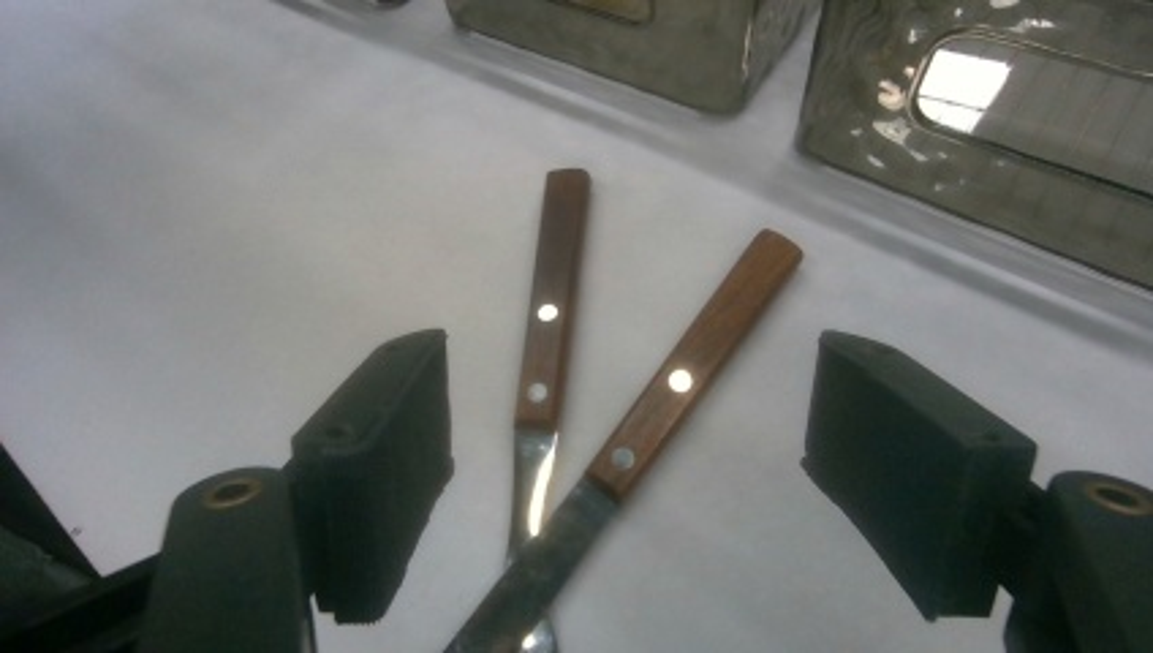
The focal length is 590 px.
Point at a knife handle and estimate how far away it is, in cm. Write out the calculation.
Position in the image: (757, 276)
Opposite edges: (675, 349), (714, 378)
Apparent size = √((714 - 675)² + (378 - 349)²) = 49 px
Actual size ≈ 1.4 cm
Distance from the camera = focal length · actual size / apparent size = 590 · 1.4 / 49 = 16.9 cm
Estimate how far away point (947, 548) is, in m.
0.07
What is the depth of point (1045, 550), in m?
0.06
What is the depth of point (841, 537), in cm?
15.2
